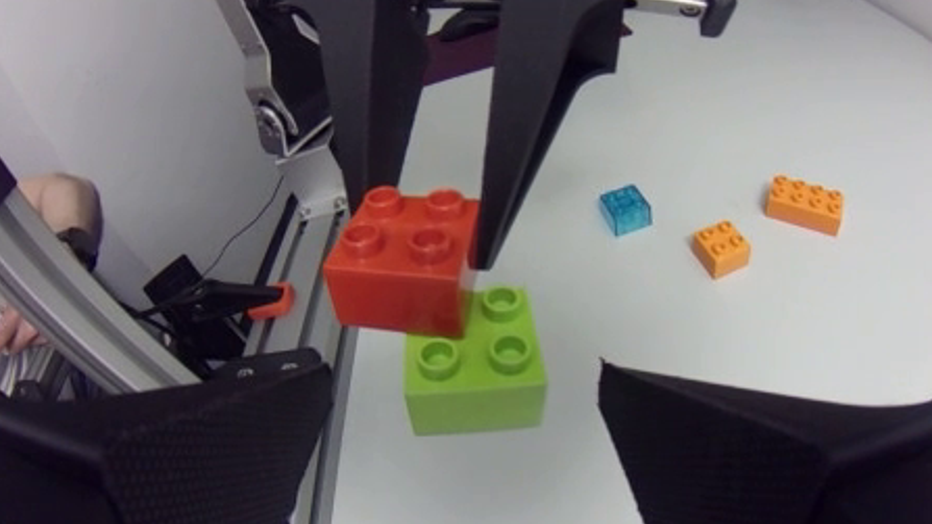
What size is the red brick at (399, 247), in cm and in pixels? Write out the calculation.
Actual span ≈ 3.5 cm
Opposite edges: (390, 331), (406, 194)
Apparent span = sqrt((406 - 390)^2 + (331 - 194)^2) = 138 px
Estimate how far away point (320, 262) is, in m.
0.377
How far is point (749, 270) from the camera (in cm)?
29.6
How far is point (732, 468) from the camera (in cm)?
5.6
